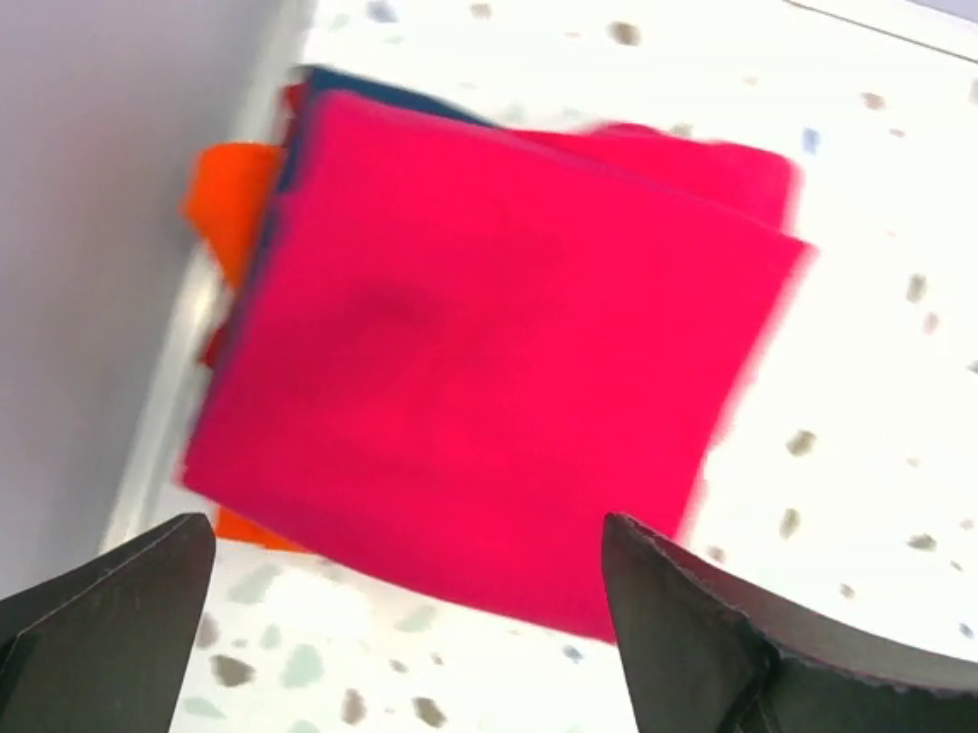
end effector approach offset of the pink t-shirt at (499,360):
12.4 cm
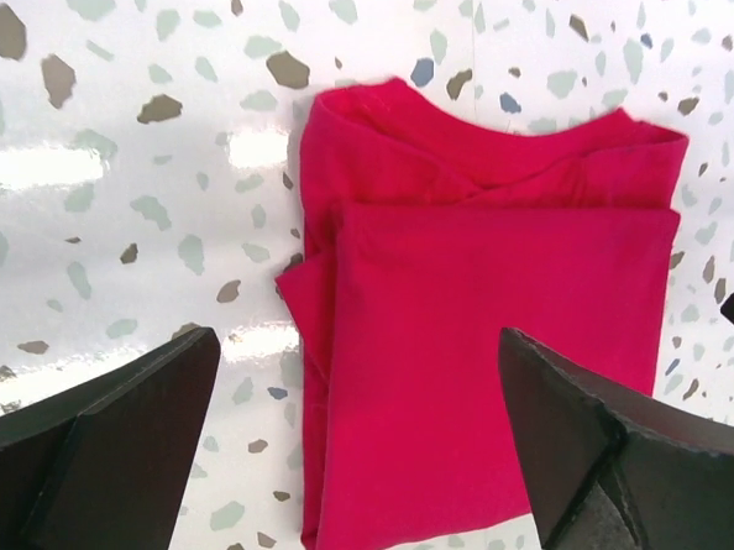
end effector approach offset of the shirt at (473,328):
6.0 cm
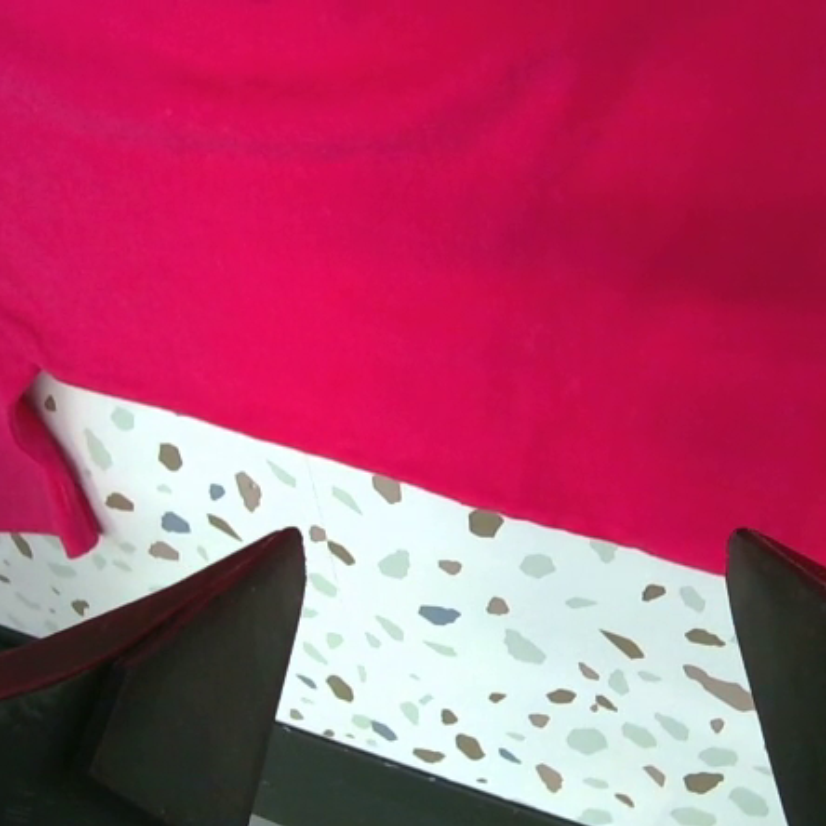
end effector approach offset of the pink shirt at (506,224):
9.3 cm
